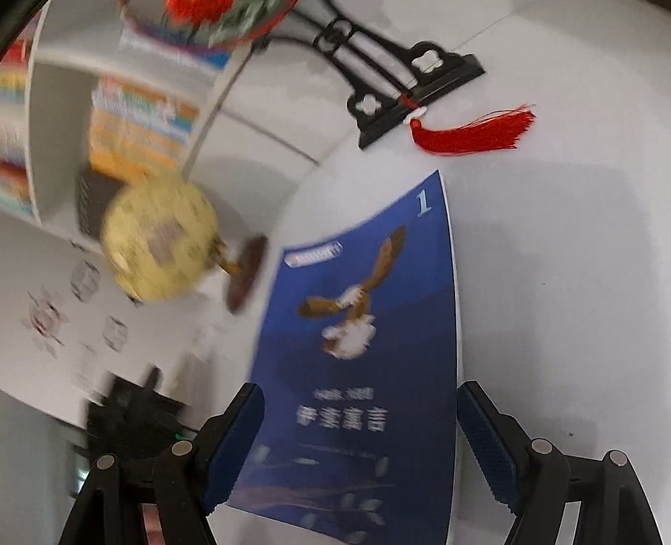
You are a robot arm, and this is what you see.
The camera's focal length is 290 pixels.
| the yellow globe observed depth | 32.5 cm |
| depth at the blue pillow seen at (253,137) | No blue pillow in this image |
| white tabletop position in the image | (591,281) |
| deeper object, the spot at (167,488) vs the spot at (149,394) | The spot at (149,394) |
